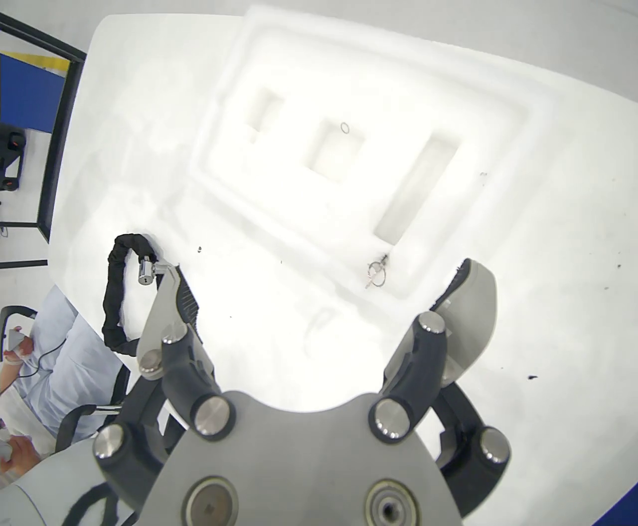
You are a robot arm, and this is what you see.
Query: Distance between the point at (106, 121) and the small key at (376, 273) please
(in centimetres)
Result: Straight line: 55.2 cm.
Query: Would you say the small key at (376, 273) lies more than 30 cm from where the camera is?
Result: No
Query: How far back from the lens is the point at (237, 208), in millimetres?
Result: I'd say 275 mm.
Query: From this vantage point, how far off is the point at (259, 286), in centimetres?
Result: It's about 30.9 cm away.
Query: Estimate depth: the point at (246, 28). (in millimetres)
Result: Approximately 246 mm.
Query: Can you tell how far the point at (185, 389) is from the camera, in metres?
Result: Around 0.065 m.
